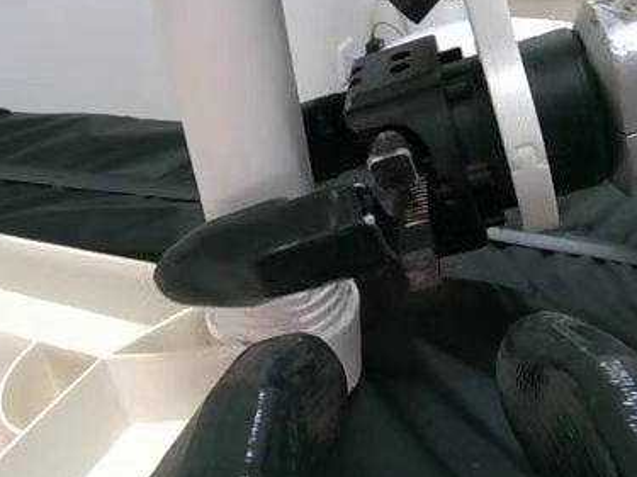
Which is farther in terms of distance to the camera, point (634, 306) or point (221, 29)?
point (634, 306)

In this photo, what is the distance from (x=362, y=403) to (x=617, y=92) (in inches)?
5.03

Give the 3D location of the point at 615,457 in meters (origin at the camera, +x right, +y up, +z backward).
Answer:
(0.028, -0.021, -0.063)

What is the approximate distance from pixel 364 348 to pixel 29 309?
13.8 cm

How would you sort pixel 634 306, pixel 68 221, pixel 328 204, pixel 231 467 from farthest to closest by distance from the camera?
pixel 68 221 → pixel 634 306 → pixel 328 204 → pixel 231 467

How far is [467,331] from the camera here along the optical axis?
0.259 metres

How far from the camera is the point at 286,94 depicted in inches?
7.78

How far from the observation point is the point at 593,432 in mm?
68

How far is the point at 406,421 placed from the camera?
0.225 metres

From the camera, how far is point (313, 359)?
0.091m

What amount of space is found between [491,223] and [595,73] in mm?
51

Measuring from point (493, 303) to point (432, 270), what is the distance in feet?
0.298

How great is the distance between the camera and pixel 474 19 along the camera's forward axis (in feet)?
0.568

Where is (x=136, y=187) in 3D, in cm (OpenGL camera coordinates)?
(-11.3, 3.1, -43.7)

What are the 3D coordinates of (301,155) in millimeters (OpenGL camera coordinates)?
(-5, 25, -207)

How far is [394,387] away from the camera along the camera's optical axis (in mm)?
238

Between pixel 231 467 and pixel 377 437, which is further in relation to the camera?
pixel 377 437

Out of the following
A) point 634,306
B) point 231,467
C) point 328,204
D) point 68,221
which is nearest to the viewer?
point 231,467

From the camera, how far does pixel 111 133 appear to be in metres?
0.531

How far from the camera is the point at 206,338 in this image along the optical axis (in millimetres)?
229

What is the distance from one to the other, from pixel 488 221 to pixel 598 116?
0.141 feet

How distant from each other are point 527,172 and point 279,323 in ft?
0.283

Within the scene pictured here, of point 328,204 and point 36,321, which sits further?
point 36,321
